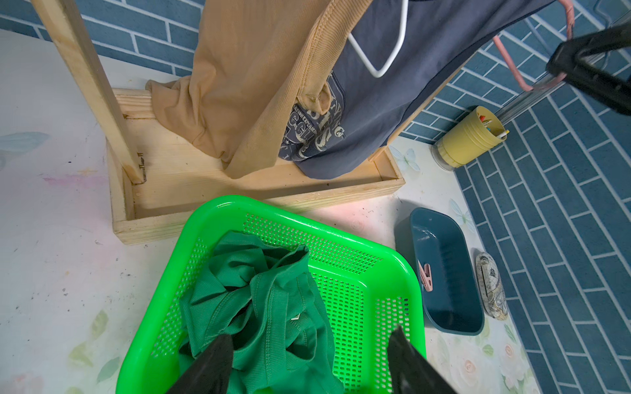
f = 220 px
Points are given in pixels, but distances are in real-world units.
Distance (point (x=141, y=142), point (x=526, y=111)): 96.7 centimeters
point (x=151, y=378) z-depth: 22.9 centimeters
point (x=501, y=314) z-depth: 53.0 centimeters
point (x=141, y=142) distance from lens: 39.1 centimeters
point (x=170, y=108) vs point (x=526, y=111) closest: point (x=170, y=108)
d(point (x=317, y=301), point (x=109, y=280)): 30.5 centimeters
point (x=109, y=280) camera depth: 30.6 centimeters
